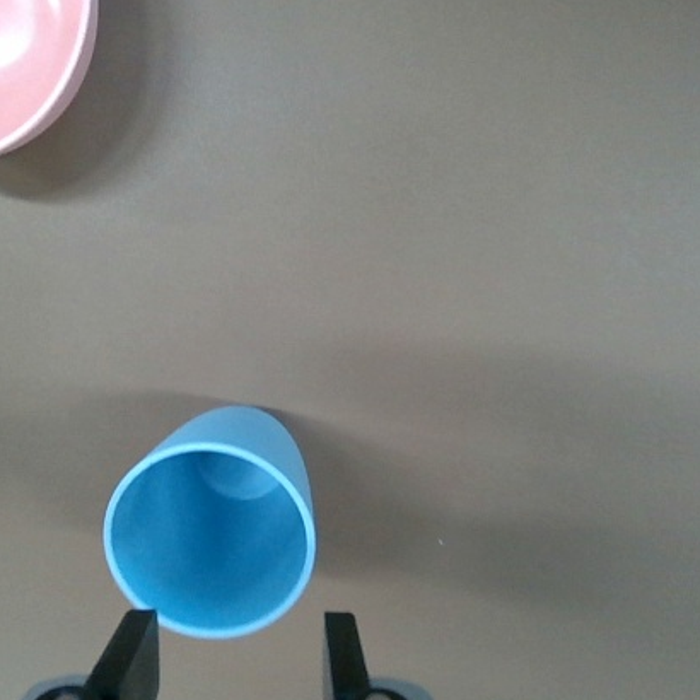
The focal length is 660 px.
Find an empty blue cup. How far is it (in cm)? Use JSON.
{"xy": [214, 536], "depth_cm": 31.8}
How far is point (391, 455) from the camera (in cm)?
34.1
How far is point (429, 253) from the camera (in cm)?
31.4
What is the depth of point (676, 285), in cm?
31.2
